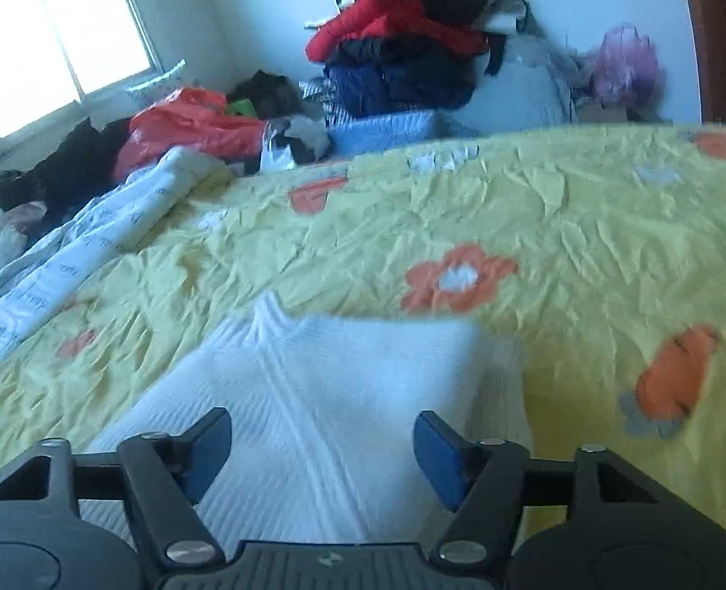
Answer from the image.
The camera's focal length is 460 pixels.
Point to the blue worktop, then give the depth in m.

I don't see any blue worktop in this image.

